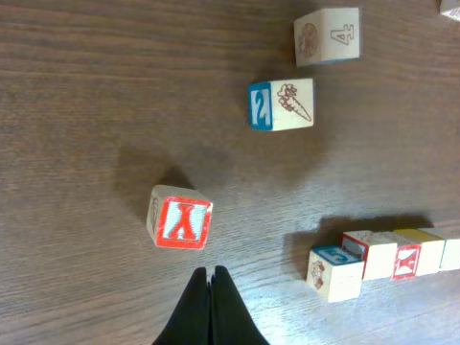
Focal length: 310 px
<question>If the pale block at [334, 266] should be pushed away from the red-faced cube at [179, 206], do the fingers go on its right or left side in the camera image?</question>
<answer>left</answer>
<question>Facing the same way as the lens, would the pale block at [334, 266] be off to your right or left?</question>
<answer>right</answer>
